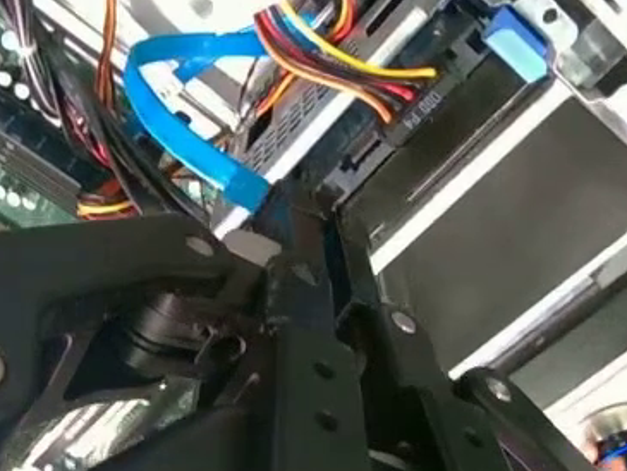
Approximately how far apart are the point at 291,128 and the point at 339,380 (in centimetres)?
12.9

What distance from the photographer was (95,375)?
0.322 feet

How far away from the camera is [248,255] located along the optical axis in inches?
4.73

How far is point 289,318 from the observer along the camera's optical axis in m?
0.102

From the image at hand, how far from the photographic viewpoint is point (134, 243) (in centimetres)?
10.1

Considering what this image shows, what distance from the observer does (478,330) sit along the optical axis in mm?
235

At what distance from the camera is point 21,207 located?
1.125ft

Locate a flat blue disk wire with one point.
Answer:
[148,102]

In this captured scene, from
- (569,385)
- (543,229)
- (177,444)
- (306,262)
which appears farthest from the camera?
(543,229)

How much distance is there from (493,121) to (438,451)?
0.379 ft

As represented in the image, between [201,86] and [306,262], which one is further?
[201,86]

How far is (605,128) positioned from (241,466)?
219 millimetres

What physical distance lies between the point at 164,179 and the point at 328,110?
0.352 ft

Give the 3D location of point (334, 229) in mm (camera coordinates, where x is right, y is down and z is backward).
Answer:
(4, -1, -150)

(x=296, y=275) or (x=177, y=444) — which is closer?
(x=177, y=444)

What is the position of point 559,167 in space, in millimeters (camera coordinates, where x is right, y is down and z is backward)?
(91, -25, -261)

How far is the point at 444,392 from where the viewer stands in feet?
0.362

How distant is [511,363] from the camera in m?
0.199
